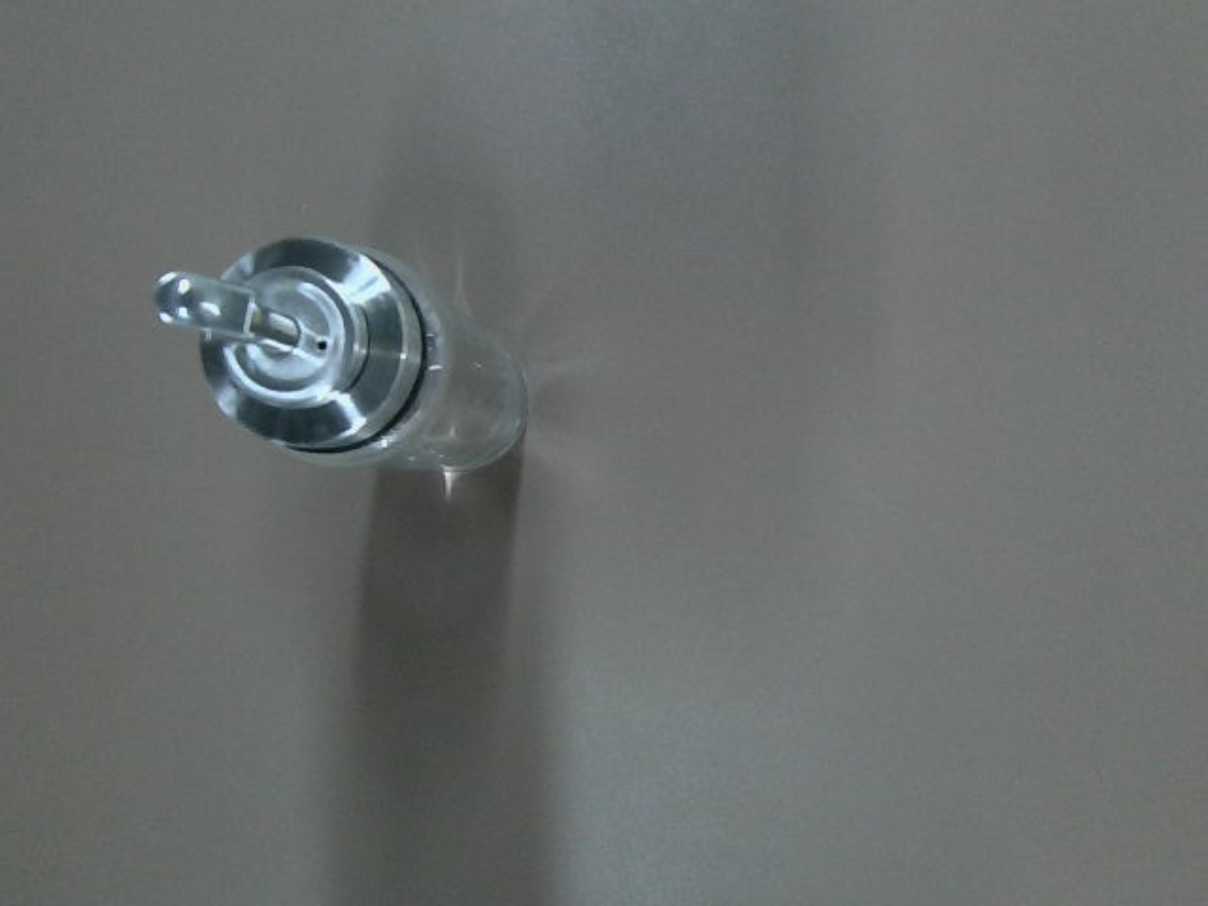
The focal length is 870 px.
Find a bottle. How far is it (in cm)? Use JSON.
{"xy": [333, 357], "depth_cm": 20.3}
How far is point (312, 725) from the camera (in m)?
0.37
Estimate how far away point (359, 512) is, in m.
0.38
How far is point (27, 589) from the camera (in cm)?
38.0
